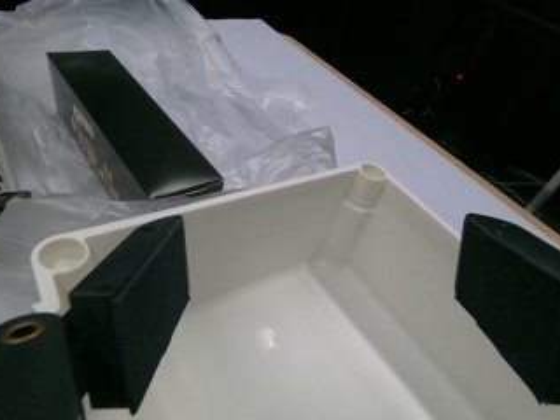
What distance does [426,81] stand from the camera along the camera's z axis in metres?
1.925

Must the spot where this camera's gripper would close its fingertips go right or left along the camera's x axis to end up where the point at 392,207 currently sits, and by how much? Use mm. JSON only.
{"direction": "right", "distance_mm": 59}

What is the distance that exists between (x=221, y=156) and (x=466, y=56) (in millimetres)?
2076

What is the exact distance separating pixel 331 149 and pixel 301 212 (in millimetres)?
65

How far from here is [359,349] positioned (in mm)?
234

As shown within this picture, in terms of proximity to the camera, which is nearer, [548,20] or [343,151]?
[343,151]

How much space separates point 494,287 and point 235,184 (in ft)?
0.723

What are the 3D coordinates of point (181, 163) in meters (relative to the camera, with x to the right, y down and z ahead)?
(-0.061, -0.029, 0.237)

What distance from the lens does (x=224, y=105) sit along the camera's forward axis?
14.07 inches

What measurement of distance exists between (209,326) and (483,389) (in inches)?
6.28

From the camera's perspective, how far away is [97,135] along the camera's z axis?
252mm

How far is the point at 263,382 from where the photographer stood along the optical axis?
0.205m

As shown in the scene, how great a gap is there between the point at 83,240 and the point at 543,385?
0.153m

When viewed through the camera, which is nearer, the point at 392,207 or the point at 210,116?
the point at 392,207

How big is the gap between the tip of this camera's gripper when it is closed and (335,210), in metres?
0.140

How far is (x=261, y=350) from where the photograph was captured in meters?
0.218

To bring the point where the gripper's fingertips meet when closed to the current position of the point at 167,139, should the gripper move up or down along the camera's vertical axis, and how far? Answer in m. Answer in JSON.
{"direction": "up", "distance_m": 0.053}

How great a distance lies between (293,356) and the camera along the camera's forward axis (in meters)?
0.220

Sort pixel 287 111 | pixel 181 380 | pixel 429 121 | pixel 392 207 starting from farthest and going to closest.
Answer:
pixel 429 121
pixel 287 111
pixel 392 207
pixel 181 380

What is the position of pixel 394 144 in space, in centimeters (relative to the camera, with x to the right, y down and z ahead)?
(13.4, -7.7, 44.3)

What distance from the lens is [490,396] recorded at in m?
0.207

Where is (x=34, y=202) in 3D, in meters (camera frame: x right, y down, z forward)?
(-0.106, -0.003, 0.166)

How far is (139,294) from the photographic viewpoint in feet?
0.234

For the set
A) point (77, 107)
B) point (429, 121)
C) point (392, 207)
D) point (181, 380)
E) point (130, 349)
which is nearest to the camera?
point (130, 349)

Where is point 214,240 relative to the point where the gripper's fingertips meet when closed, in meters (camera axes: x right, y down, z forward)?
(-0.046, 0.009, 0.088)

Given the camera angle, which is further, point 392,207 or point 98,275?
point 392,207

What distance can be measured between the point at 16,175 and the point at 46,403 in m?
0.221
